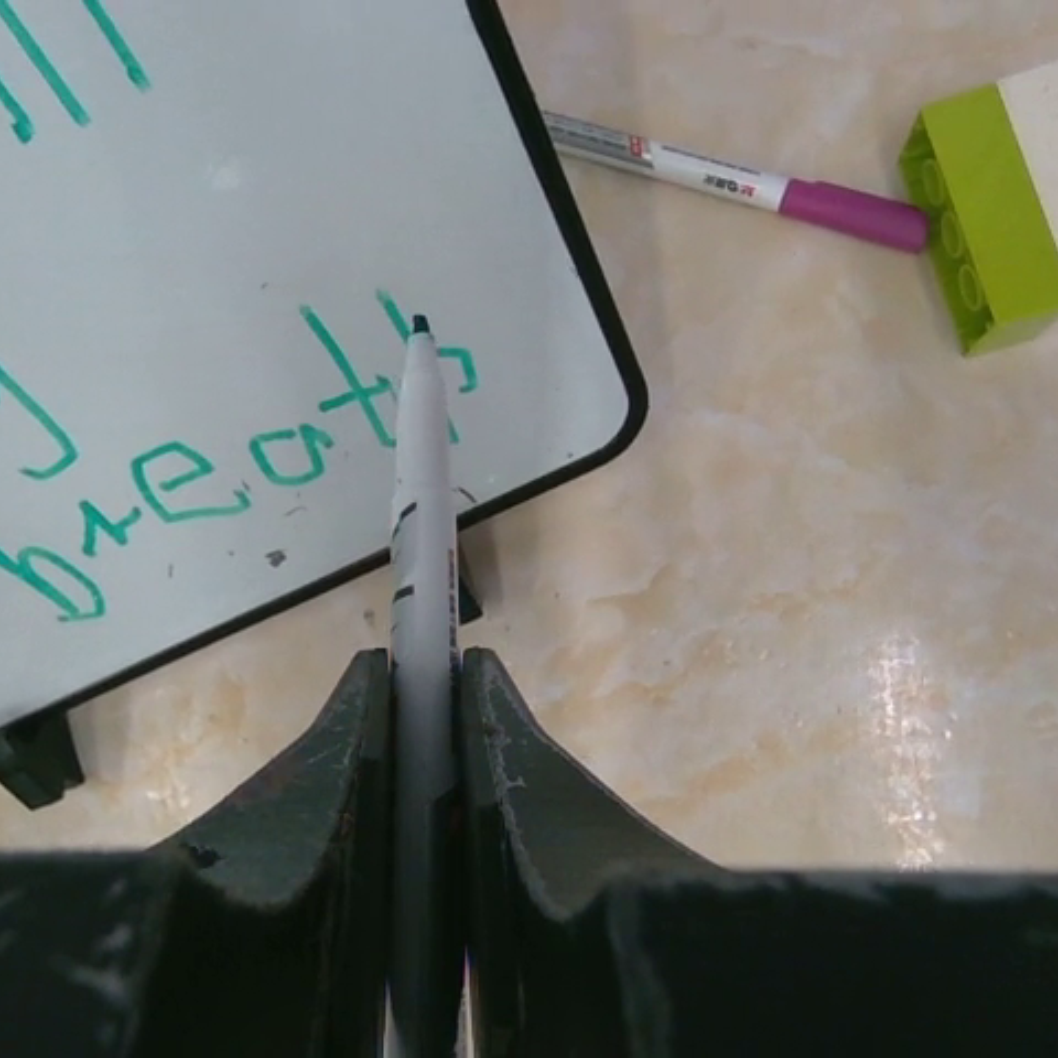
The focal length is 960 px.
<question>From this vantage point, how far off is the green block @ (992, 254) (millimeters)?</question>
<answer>246 millimetres</answer>
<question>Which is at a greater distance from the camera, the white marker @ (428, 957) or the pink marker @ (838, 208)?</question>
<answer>the pink marker</answer>
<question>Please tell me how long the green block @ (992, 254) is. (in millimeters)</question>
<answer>67 millimetres</answer>
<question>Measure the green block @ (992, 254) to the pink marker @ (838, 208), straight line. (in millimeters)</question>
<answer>48 millimetres</answer>
